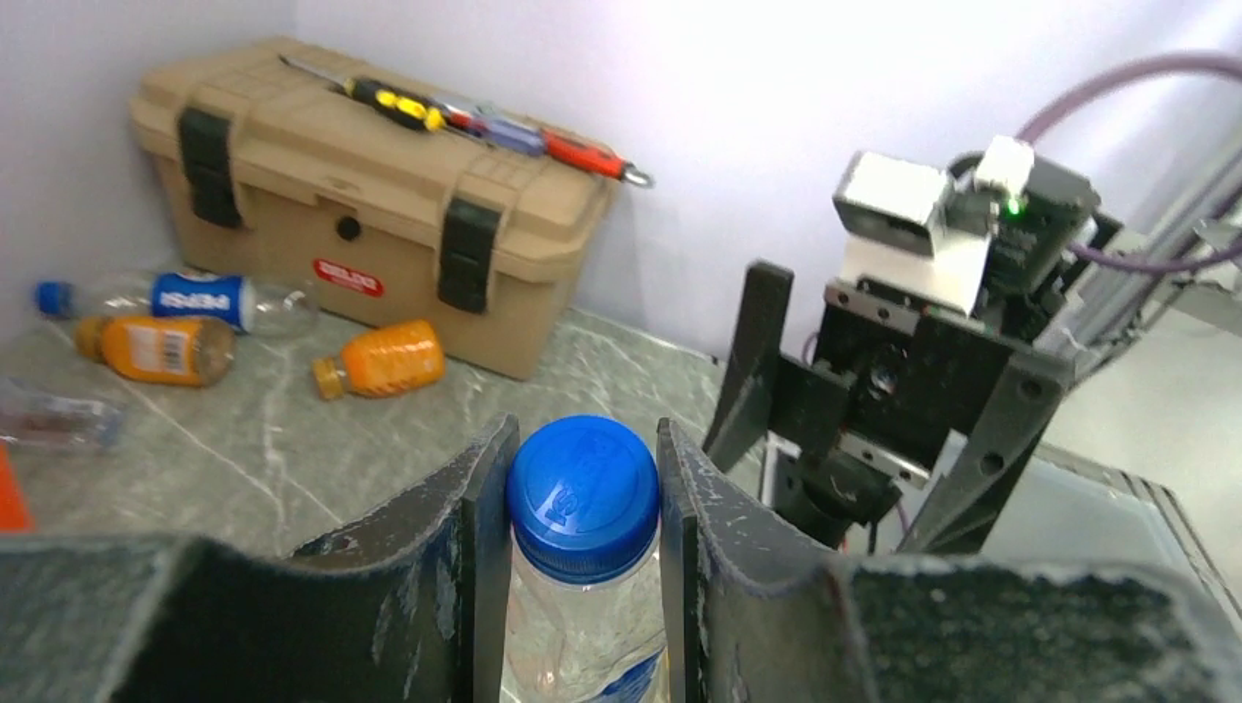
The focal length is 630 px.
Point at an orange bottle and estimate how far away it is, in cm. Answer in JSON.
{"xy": [390, 362], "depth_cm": 60.6}
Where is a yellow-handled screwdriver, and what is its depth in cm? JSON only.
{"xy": [403, 106], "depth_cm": 59.7}
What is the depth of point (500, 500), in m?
0.12
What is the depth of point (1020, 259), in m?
0.30
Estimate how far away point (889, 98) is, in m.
0.66
